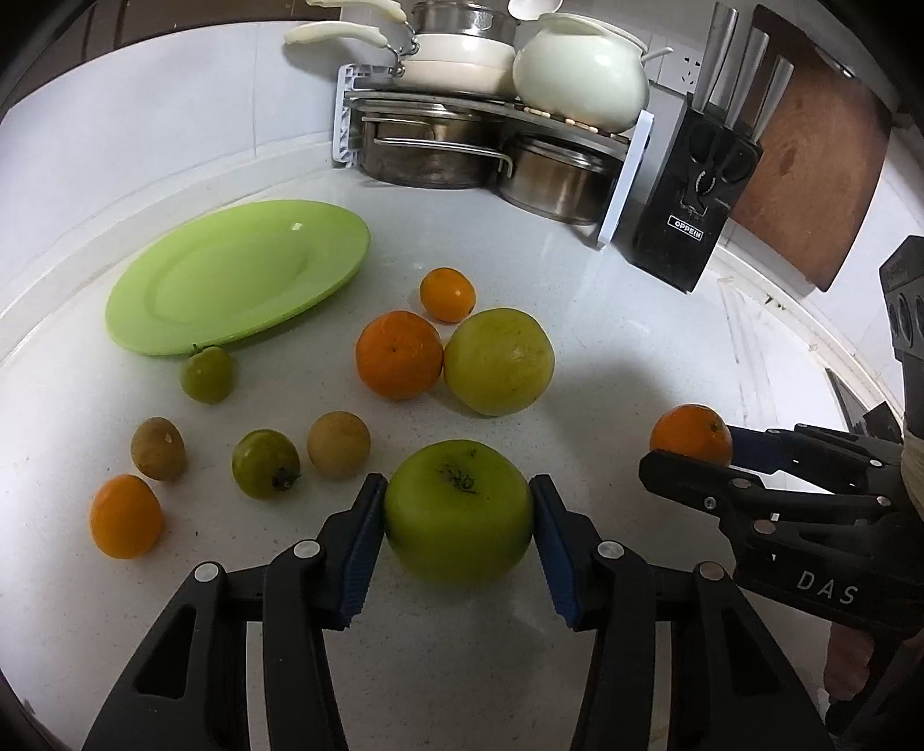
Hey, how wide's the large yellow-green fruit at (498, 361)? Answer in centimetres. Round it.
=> 5
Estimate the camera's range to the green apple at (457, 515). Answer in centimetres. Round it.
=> 9
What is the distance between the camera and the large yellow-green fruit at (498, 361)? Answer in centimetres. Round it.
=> 15
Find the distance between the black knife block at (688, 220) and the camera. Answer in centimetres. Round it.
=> 29
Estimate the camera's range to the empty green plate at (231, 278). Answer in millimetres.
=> 218
